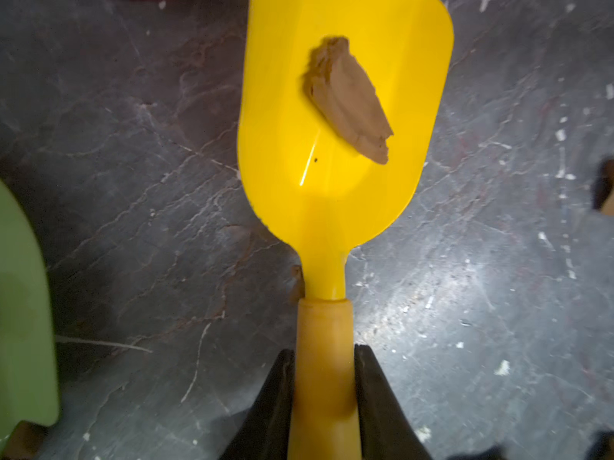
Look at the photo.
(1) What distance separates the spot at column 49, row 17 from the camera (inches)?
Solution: 3.9
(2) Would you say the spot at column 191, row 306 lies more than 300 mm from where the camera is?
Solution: Nope
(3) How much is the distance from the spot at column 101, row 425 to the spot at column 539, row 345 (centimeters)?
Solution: 19.8
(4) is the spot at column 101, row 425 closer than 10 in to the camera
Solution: Yep
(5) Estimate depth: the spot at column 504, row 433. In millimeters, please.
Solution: 124
